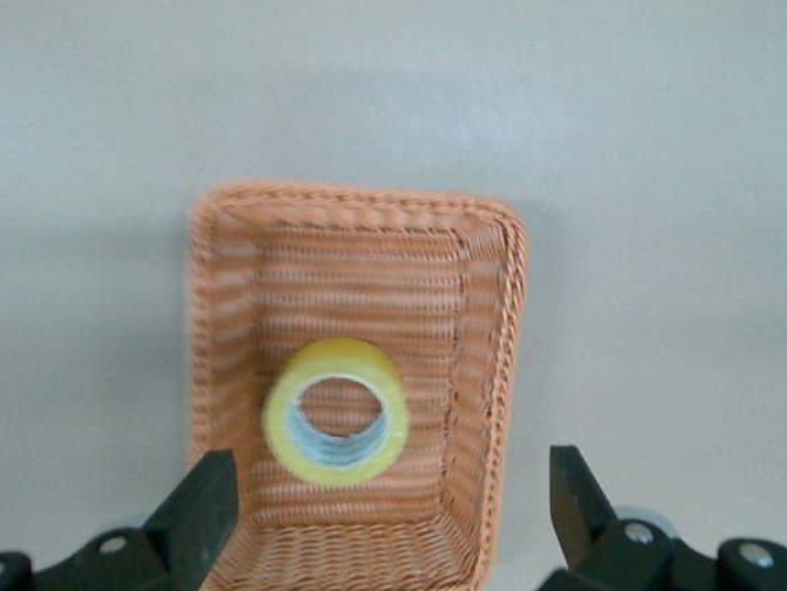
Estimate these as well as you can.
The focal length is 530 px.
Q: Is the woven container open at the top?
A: Yes, the woven container is open at the top.
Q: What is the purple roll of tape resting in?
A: The roll of tape is yellow rather than purple, and it is resting in a woven basket.
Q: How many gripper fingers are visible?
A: Two gripper fingers
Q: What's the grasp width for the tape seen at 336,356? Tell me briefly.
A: The span of the tape seen at 336,356 from edge to edge is 11.3 cm.
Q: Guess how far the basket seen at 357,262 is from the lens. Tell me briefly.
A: Seen from the camera, the basket seen at 357,262 lies at a depth of 43.9 cm.
